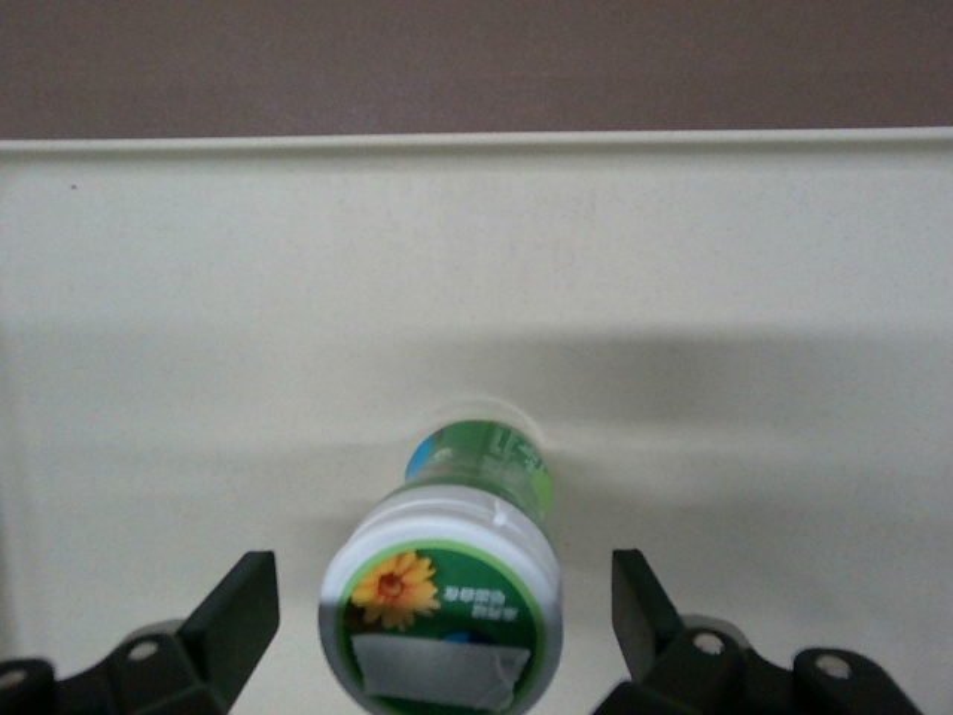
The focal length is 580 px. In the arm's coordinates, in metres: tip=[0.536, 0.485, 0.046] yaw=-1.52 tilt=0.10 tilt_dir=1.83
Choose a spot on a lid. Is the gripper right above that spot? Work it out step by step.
Lid: pixel (441, 617)
Where the gripper would land: (447, 555)
Error right in the picture ≈ 0.005 m
Error up in the picture ≈ 0.005 m, ignoring height (the point only appears below the landing spot because of the viewpoint)
Picture right, in the arm's axes = (cos(yaw), sin(yaw)) = (cos(-1.52), sin(-1.52)) = (0.051, -0.999)
Picture up, in the arm's axes = (-sin(yaw), cos(yaw)) = (0.999, 0.051)
Move = error right × picture right + error up × picture up = 0.005 × (0.051, -0.999) + 0.005 × (0.999, 0.051) = (0.005, -0.005) m
Target = tip + move = (0.536, 0.485) + (0.005, -0.005) = (0.541, 0.480) m
Distance to move = √(0.005² + (-0.005)²) = 0.007 m
Lined up (within 0.02 m)? 0.007 < 0.02, so yes
